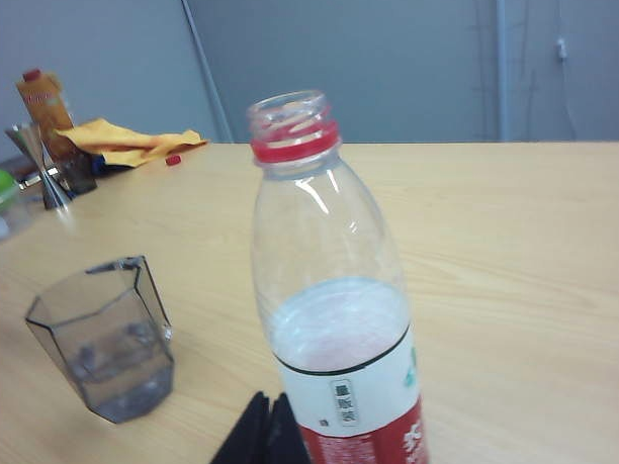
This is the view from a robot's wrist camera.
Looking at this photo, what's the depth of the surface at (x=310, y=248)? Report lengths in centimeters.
17.1
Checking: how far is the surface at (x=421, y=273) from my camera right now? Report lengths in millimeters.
447
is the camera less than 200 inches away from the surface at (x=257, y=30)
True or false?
true
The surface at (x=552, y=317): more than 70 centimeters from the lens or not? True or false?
false
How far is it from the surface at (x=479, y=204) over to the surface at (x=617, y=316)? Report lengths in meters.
0.228
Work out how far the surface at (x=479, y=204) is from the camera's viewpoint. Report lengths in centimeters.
54.9
